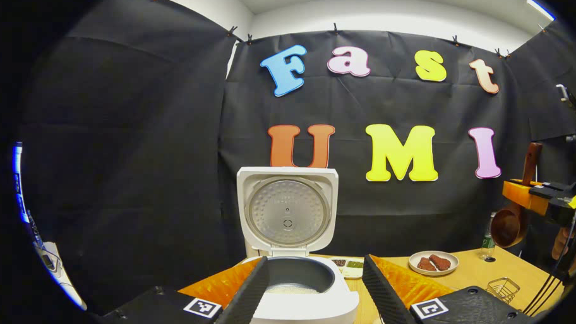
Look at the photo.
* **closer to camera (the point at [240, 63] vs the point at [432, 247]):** the point at [432, 247]
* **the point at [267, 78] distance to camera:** 102 cm
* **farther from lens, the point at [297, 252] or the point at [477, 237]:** the point at [477, 237]
